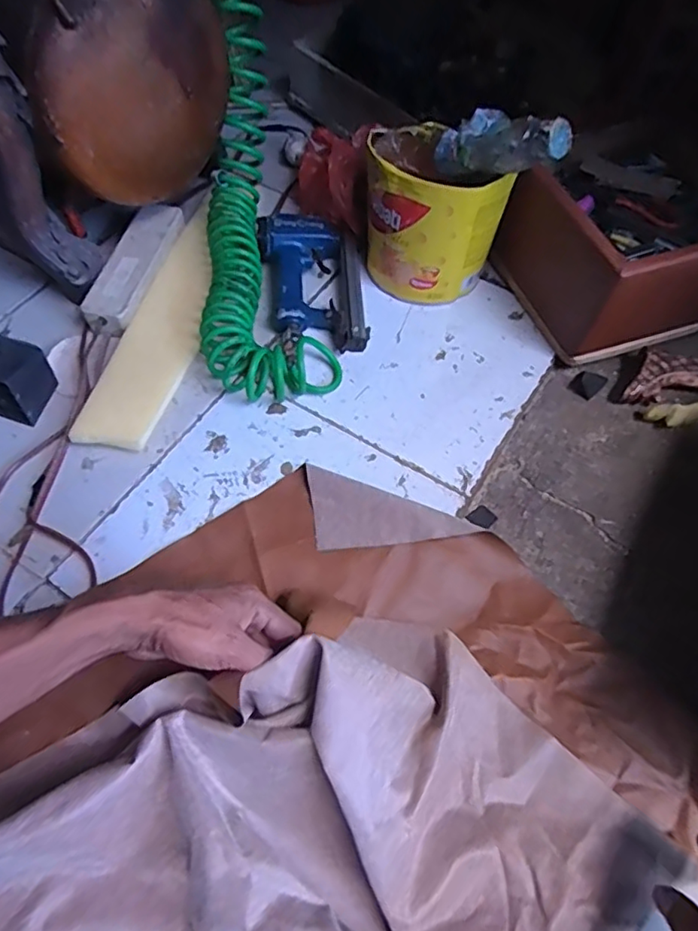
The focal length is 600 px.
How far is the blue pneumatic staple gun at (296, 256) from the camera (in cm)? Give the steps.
Edges: (299, 215), (299, 333)
Physical size ≈ 14.6 cm
Apparent size = 333 − 215 = 118 px
Distance = focal length × physical size / apparent size = 600 × 14.6 / 118 = 74.2 cm
